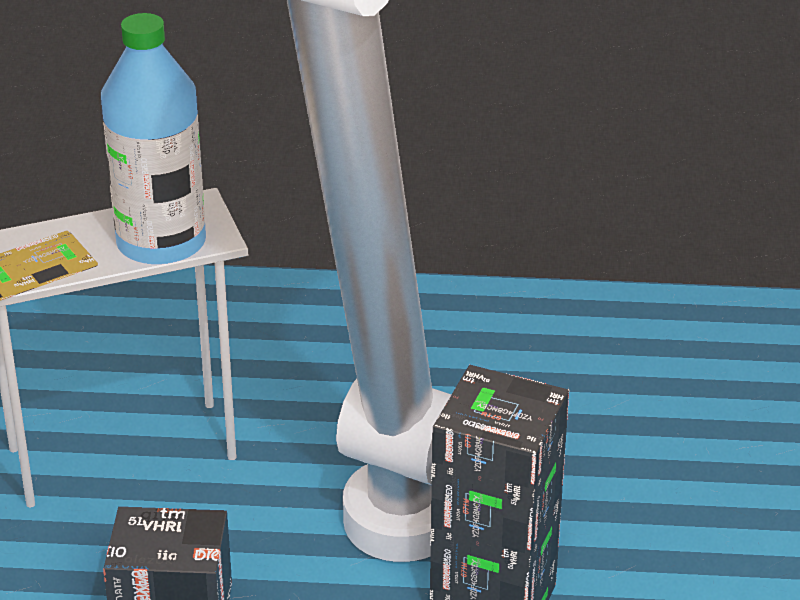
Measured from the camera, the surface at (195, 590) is 1.45 metres away.
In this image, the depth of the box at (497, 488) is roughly 1.40 metres.
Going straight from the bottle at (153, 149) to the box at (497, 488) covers 0.35 metres.
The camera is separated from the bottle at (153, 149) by 1.45 metres.
